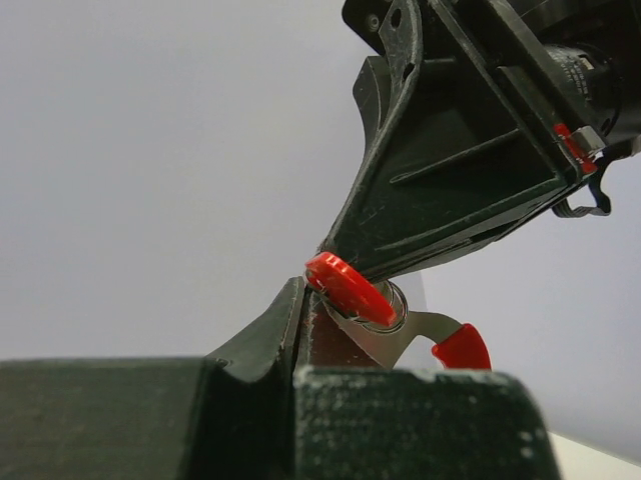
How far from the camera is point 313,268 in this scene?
113mm

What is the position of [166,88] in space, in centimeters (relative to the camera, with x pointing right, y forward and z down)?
(-25.3, 65.2, -26.0)

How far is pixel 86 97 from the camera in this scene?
1.939 ft

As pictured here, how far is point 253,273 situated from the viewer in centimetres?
77.2

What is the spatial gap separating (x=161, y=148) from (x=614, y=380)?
0.86 metres

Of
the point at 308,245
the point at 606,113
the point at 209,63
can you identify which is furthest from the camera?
the point at 308,245

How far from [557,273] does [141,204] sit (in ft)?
2.43

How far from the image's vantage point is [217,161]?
2.341 ft

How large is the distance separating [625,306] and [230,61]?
787mm

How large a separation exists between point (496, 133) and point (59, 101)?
0.65 m

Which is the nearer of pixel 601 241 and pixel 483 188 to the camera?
pixel 483 188

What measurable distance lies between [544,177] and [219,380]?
0.416 feet

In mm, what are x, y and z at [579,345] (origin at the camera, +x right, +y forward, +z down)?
(470, 701, 182)

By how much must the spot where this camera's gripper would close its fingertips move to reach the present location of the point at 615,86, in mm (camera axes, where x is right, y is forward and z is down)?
(138, 25, -88)

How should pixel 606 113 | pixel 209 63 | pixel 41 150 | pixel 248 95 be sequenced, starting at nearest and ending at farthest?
pixel 606 113, pixel 41 150, pixel 209 63, pixel 248 95

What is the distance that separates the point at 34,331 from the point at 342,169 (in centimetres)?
63.1

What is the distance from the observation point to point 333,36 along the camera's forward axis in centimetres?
82.5

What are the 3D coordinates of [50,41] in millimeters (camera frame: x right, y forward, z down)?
(-384, 558, -292)

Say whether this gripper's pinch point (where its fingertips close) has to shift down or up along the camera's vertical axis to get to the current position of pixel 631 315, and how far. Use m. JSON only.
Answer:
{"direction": "down", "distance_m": 0.096}

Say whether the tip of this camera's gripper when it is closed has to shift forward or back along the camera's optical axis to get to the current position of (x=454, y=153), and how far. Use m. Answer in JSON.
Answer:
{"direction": "back", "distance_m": 0.018}

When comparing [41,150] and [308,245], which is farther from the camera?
[308,245]

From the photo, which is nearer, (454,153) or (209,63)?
(454,153)

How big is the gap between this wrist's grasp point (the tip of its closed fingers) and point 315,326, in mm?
52

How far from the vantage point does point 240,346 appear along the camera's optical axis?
0.279ft

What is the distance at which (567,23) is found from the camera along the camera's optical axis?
0.18 meters

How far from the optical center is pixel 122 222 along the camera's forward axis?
63.7 cm

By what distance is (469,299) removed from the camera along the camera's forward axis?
89.9 cm
